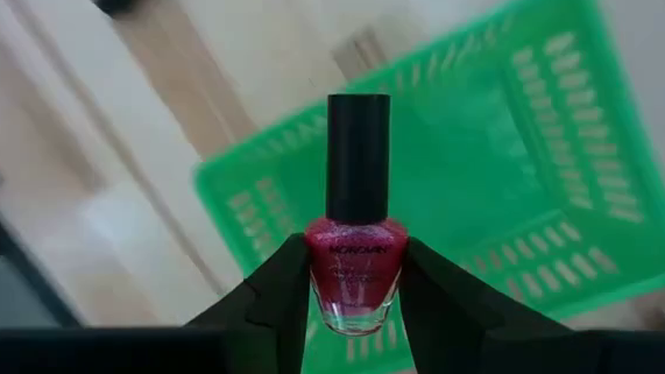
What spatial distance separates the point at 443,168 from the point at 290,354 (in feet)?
0.462

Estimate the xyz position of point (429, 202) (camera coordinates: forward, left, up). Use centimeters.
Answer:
(19.5, -4.9, -0.8)

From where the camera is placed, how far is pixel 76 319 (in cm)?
24.7

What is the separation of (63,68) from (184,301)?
0.500 feet

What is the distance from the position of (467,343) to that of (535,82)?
0.468 ft

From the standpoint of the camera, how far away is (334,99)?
86 mm

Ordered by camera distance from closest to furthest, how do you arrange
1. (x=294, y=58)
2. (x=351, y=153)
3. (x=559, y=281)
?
1. (x=351, y=153)
2. (x=559, y=281)
3. (x=294, y=58)

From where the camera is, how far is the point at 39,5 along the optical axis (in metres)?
0.197

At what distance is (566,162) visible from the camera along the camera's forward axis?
0.172 metres

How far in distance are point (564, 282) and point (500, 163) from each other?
6.0cm

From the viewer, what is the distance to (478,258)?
0.194m

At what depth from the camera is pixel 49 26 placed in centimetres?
19.9

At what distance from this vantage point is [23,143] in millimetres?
219

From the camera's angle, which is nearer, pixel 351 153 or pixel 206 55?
pixel 351 153

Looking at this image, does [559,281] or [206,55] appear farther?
[206,55]

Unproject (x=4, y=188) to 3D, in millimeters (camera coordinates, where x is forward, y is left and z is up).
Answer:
(228, 208, -1)

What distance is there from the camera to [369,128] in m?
0.085

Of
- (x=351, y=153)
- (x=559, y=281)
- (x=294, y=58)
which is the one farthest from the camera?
(x=294, y=58)

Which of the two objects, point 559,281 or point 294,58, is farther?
point 294,58

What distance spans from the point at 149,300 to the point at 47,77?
0.145 meters

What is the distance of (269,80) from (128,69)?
7.9 cm

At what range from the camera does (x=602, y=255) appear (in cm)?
15.5

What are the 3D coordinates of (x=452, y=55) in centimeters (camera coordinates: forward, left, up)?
(16.4, -5.1, 5.7)
